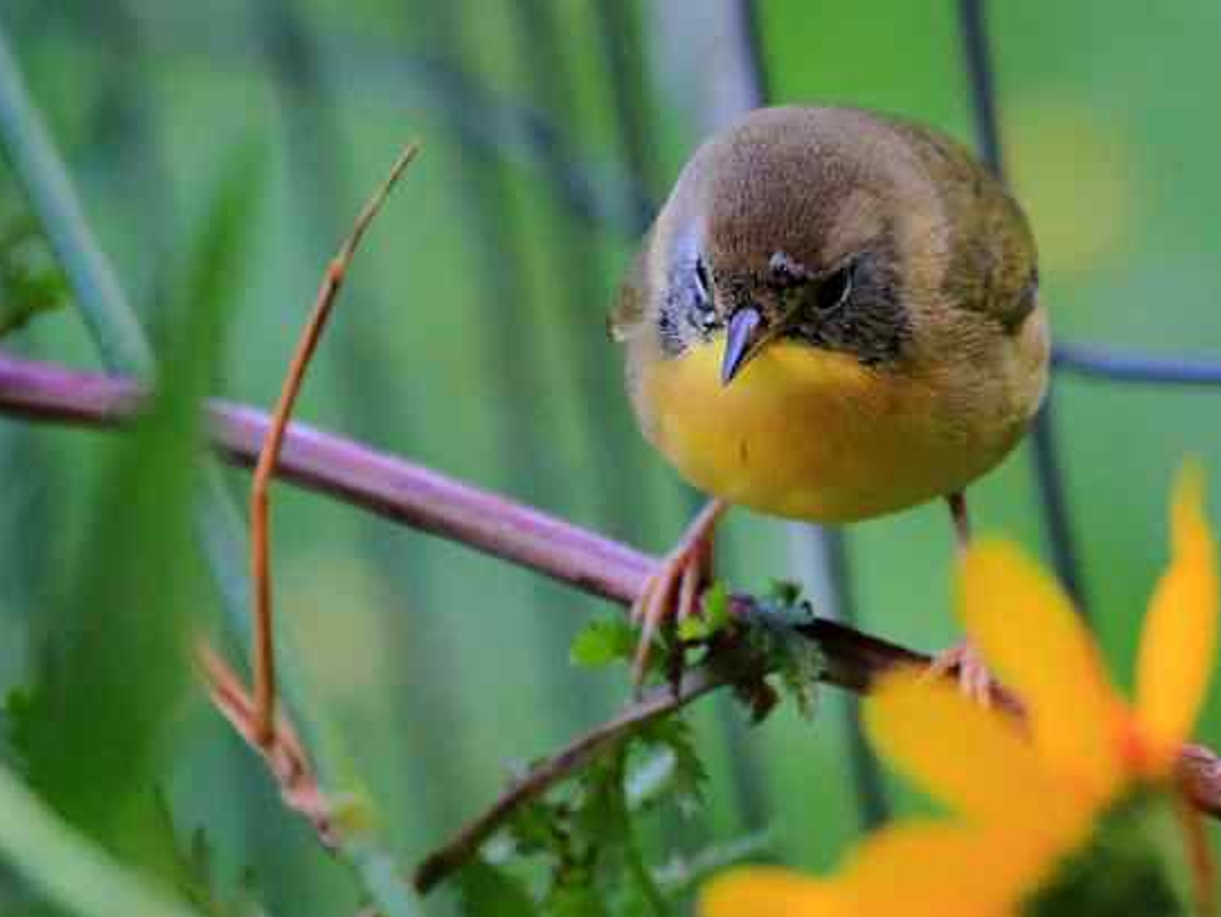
Between the thin woody branch near (271, 460) and the branch near (517, 800), the object deeper in the scene is the branch.
